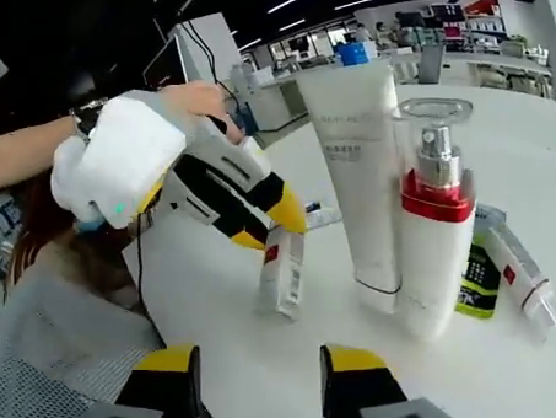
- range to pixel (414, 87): 830 millimetres.
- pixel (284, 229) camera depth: 223 millimetres.
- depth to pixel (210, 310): 265 millimetres.
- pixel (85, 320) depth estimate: 200 millimetres.
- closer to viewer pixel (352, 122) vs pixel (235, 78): Pixel (352, 122).
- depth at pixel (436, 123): 90 millimetres.
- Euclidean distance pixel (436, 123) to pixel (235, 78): 4103 millimetres.
